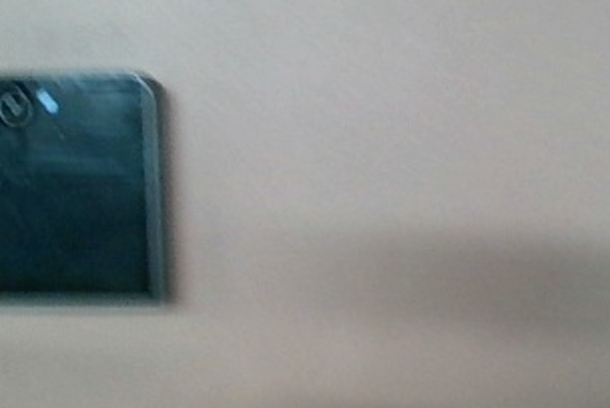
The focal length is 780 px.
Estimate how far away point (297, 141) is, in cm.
28.1
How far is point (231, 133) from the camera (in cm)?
28.2
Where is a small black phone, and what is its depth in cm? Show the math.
Pixel: (59, 147)
Edges: (56, 75), (63, 298)
Size in pixels = √((63 - 56)² + (298 - 75)²) = 223 px
Real size ≈ 8.0 cm
Depth = focal length · real size / size in pixels = 780 · 8.0 / 223 = 28.0 cm
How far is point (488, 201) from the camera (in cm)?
28.0
